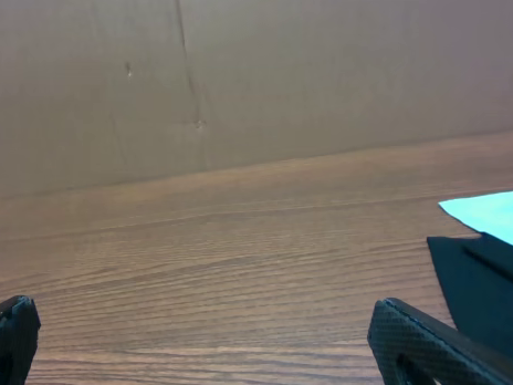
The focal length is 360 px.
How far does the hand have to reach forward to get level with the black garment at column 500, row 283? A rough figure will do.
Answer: 17 centimetres
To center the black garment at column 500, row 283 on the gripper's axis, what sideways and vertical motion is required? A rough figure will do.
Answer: right by 25 centimetres and down by 13 centimetres
